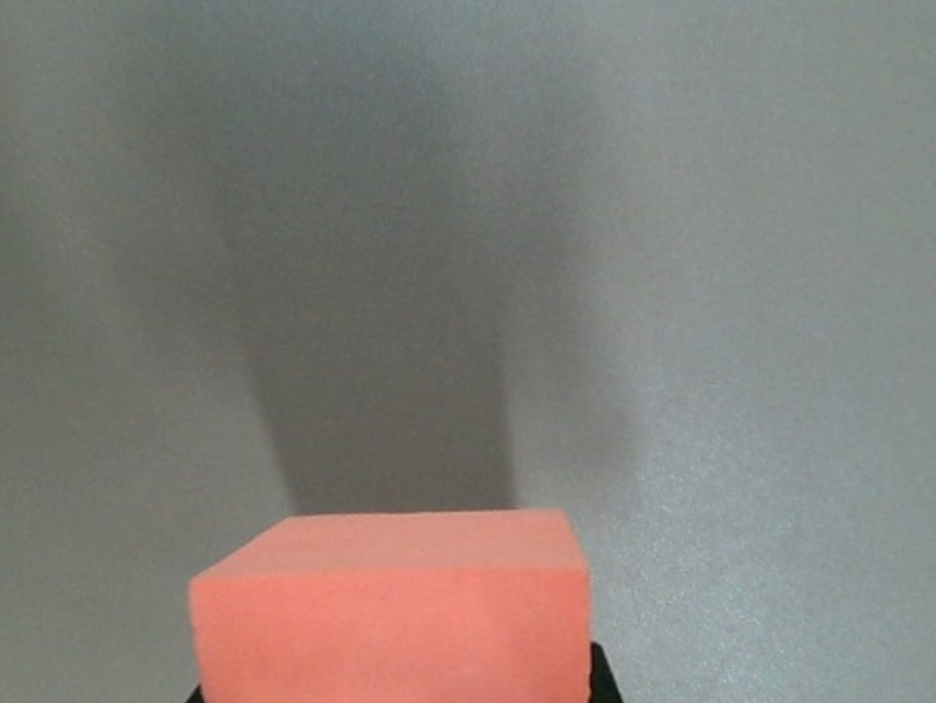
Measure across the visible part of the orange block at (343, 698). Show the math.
Physical size ~ 6.0 cm
Opposite edges: (206, 698), (586, 698)
Size in pixels = 586 - 206 = 380 px
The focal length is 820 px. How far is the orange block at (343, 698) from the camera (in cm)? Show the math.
Depth = focal length * physical size / size in pixels = 820 * 6.0 / 380 = 12.9 cm
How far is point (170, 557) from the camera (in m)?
0.26
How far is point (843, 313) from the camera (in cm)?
23.2
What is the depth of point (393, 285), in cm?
24.3
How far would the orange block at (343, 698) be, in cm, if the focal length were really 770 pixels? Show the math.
Depth = focal length * physical size / size in pixels = 770 * 6.0 / 380 = 12.2 cm
